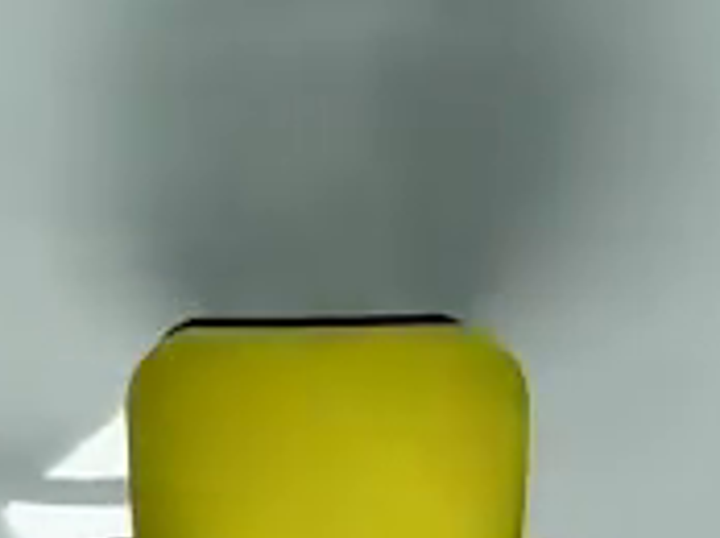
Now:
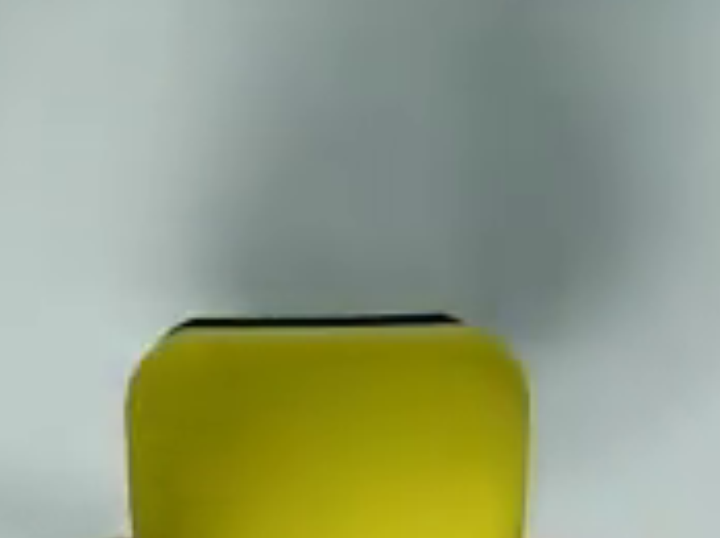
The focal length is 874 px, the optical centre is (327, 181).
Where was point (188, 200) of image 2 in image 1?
[113, 158]
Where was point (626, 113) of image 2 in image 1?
[587, 64]
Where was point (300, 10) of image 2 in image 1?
out of view
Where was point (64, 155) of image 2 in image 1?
out of view
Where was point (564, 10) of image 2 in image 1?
out of view
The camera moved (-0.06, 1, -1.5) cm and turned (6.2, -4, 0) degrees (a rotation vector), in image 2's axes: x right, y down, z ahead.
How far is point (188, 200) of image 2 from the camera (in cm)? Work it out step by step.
Same point in image 1: (113, 158)
Lens distortion: small
Corrected for the turn = (113, 158) rotated by (-6.2, 4, 0) degrees = (176, 252)
Shift in y = 252 - 200 = 52 px
Pixels from centre = 252 - 181 = 71 px
Depth = (focal length × move down - pixels from centre × move ahead) / shift = (874 × 1 - 71 × (-1.5)) / 52 = (874 - (-106.5)) / 52 = 980.5 / 52 = 18.9 cm
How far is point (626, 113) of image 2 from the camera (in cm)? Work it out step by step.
Same point in image 1: (587, 64)
Lens distortion: too large to triangulate
Depth ≈ 19.5 cm
